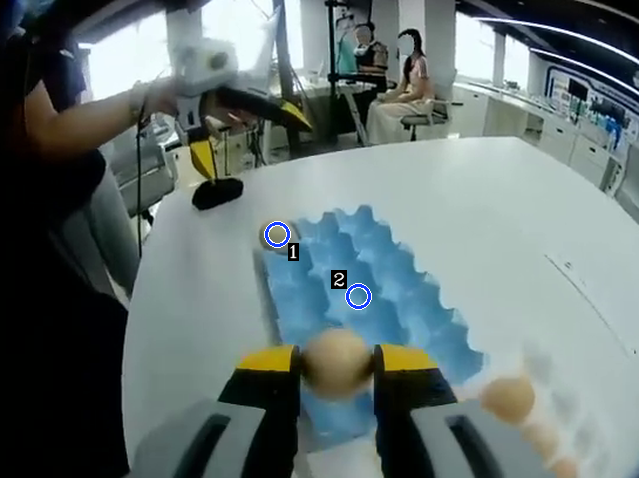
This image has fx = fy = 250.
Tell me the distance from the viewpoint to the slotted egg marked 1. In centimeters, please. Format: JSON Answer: {"value_cm": 26.0}
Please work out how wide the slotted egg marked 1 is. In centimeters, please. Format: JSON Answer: {"value_cm": 4.3}
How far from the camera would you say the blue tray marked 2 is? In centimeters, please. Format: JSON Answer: {"value_cm": 21.7}
